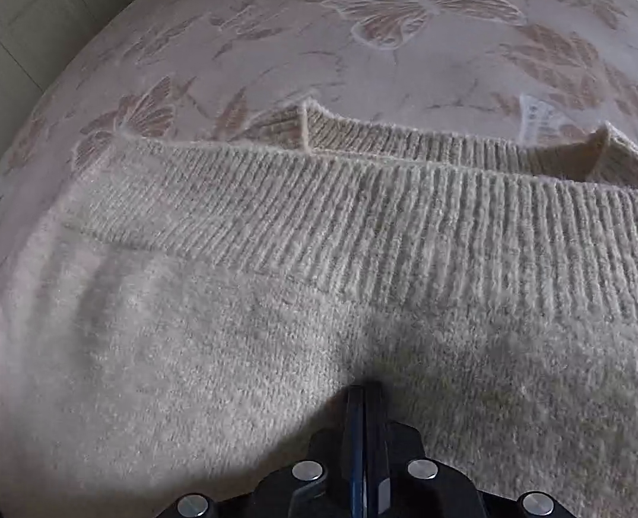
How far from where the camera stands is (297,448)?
9.3 centimetres

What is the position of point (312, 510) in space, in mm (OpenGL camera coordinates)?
(-3, -51, -62)

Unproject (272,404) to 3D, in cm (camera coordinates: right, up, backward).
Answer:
(-1.4, -4.1, -10.0)

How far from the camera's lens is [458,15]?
203mm

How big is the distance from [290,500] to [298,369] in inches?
1.76

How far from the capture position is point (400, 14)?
0.213m

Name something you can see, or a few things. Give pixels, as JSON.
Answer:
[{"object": "cream knit sweater", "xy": [305, 325]}, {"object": "pink bedspread", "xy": [483, 46]}]

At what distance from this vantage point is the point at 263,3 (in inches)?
10.53

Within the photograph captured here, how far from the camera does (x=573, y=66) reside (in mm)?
160

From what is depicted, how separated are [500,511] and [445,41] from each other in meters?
0.234

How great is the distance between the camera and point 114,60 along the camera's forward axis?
0.961ft

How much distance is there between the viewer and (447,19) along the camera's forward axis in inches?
7.98

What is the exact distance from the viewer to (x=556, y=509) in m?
0.049
